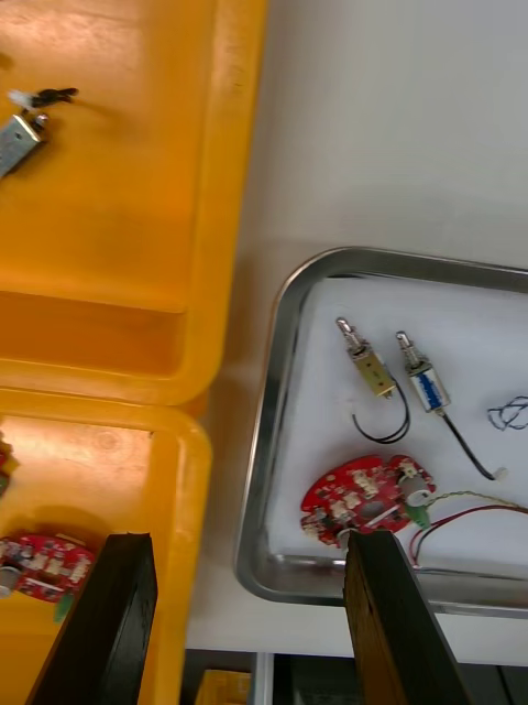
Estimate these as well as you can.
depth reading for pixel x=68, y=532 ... 0.314 m
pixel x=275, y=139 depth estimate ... 0.214 m
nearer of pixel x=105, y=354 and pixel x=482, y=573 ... pixel x=105, y=354
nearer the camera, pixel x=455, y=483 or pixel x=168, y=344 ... pixel x=168, y=344
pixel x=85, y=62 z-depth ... 0.196 m
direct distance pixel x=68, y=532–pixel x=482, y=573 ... 0.321 m
